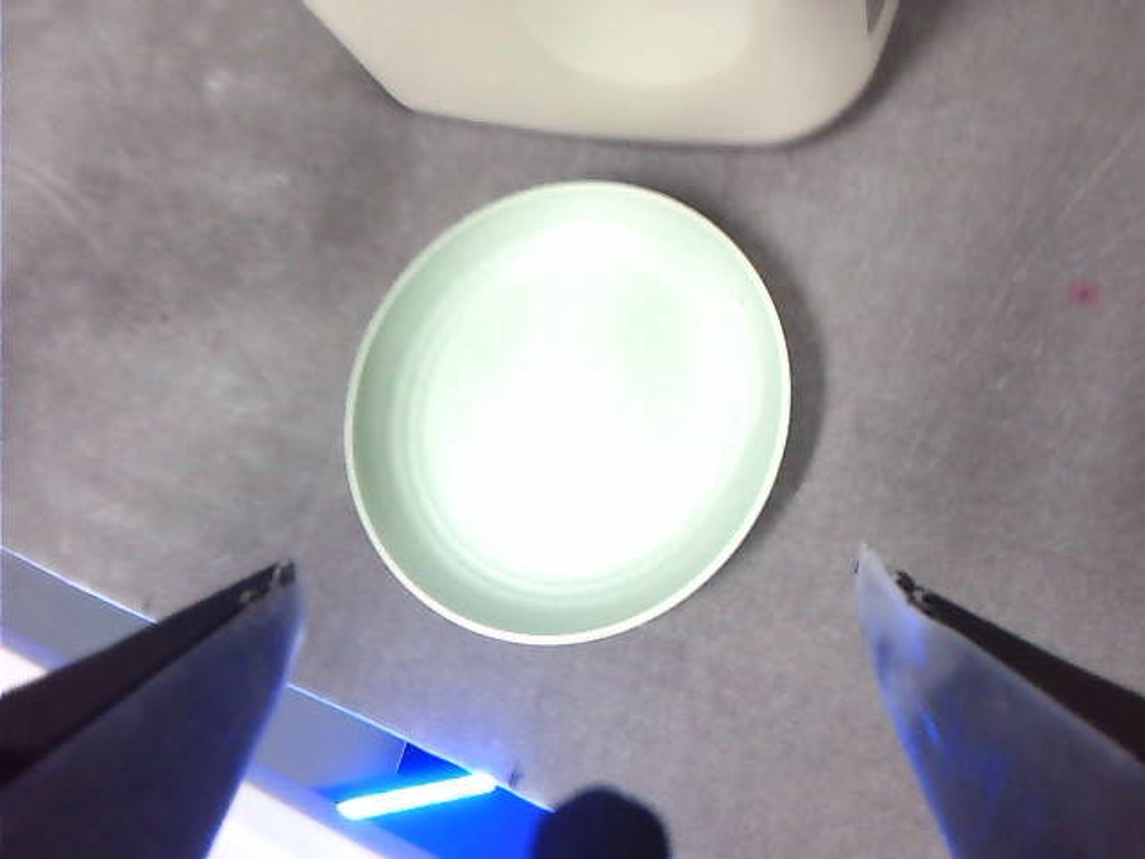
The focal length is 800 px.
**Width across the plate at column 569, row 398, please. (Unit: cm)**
19.6 cm.

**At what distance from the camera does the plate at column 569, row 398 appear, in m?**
0.359 m.

